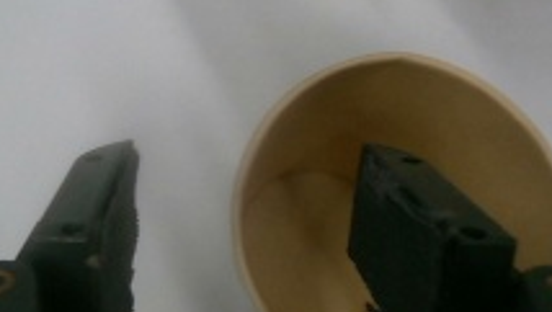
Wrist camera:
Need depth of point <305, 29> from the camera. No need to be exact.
0.22 m
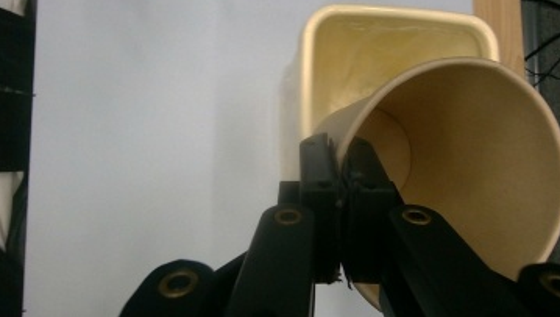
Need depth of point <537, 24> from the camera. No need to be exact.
1.16 m
